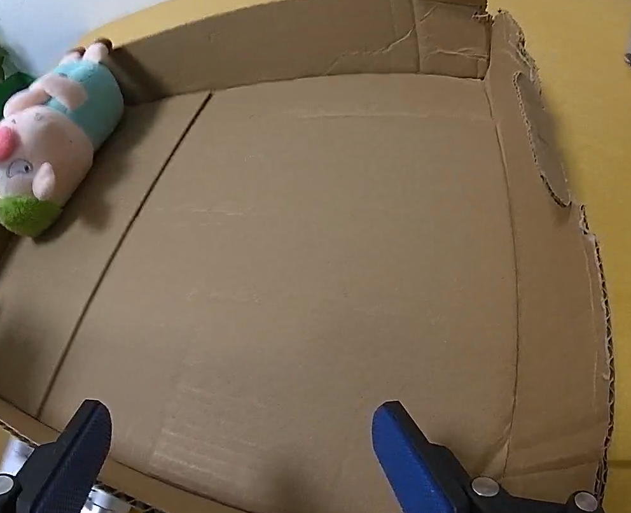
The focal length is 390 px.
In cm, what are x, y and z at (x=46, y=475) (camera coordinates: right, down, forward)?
(-5.5, 4.6, 5.8)

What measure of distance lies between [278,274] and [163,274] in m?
0.077

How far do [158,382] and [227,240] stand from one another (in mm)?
95

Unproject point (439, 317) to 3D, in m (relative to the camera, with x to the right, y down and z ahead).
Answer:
(0.062, 0.028, 0.186)

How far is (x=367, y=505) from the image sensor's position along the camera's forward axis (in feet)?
0.467

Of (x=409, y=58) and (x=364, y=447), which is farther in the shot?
(x=409, y=58)

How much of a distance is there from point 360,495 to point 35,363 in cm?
22.6

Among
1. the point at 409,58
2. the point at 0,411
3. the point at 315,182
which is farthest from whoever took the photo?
the point at 409,58

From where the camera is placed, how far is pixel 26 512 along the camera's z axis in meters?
0.048

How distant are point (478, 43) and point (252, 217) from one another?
0.820 feet

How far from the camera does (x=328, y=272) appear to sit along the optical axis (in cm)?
21.1

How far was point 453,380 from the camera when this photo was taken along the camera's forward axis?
0.169m

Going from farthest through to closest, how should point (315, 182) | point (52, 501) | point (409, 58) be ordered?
point (409, 58)
point (315, 182)
point (52, 501)

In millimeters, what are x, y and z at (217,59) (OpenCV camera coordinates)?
(-80, -182, 318)

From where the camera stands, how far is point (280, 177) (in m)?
0.261

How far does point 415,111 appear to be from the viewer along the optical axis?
10.93 inches

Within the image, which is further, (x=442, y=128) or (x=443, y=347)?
(x=442, y=128)

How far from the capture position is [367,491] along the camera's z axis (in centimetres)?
14.5

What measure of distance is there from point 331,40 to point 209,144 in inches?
5.85

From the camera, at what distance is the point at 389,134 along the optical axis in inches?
10.50

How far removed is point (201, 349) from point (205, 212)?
3.89 inches

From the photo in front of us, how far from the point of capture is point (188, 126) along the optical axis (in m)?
0.321

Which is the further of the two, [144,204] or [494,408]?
[144,204]
